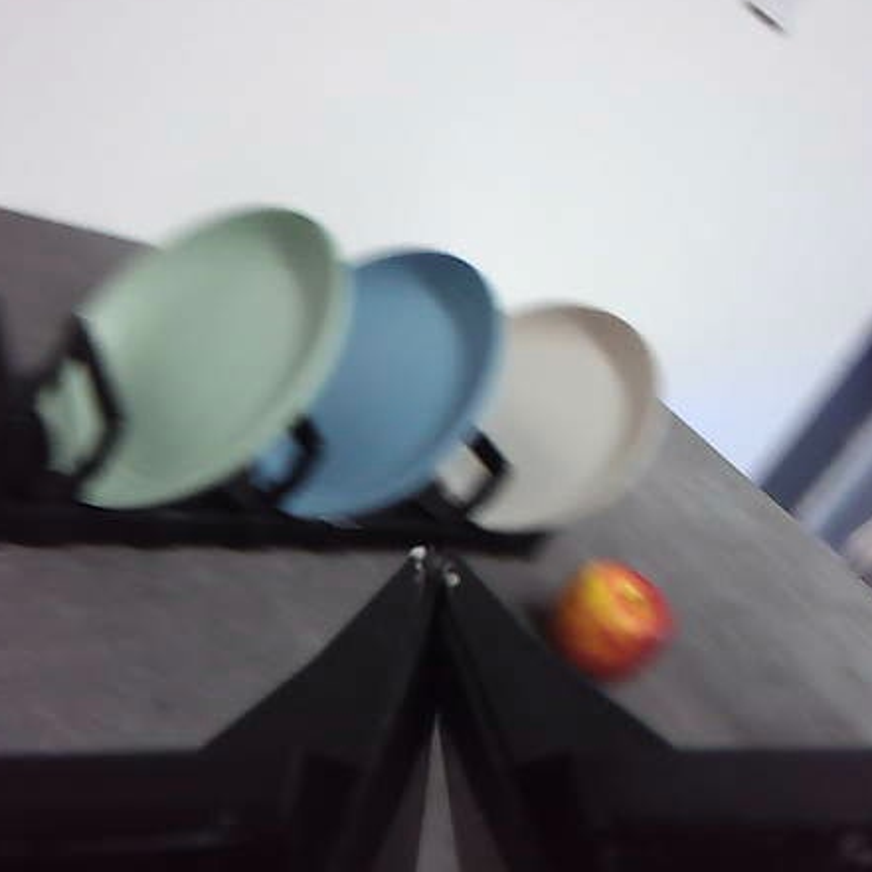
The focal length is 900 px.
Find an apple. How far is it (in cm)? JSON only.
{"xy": [610, 619], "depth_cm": 55.1}
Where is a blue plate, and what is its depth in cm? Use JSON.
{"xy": [404, 396], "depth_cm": 55.8}
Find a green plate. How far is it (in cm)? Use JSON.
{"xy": [214, 333], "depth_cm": 52.3}
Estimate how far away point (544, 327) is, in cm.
72.0
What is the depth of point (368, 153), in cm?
92.9
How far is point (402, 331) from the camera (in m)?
0.59
